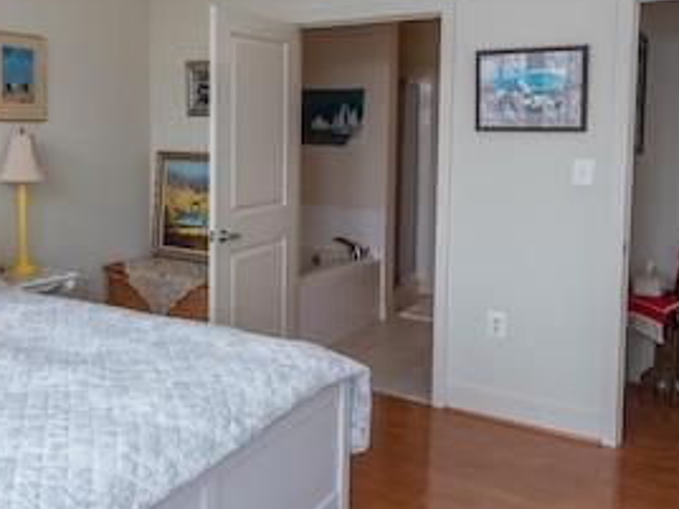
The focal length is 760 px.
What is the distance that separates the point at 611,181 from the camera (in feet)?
11.5

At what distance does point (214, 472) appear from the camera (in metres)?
1.83

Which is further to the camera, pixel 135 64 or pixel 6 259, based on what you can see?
pixel 135 64

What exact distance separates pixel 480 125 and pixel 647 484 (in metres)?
1.63

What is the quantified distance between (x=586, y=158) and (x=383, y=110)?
7.75 ft

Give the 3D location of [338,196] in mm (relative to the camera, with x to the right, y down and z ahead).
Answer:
(-39, -465, 5934)

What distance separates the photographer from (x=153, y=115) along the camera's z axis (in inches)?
175

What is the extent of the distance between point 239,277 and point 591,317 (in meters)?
1.59

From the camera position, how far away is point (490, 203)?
3.74 metres

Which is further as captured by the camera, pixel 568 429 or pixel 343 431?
pixel 568 429

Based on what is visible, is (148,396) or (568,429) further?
(568,429)

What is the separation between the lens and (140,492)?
1488mm

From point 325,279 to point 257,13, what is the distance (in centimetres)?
174

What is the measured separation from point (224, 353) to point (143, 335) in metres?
0.30

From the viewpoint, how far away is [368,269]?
5.45 metres

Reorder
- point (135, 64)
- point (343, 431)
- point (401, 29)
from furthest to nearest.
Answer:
point (401, 29) > point (135, 64) > point (343, 431)

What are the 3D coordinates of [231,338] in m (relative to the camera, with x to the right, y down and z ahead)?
(-0.34, 0.25, 2.31)

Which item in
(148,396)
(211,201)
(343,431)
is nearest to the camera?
(148,396)

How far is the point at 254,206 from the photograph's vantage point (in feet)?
12.3

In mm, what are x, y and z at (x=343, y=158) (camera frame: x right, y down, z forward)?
(2, -756, 5883)

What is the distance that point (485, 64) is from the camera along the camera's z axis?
3626 millimetres

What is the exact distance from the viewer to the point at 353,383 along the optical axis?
8.29 feet

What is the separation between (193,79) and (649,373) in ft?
9.50
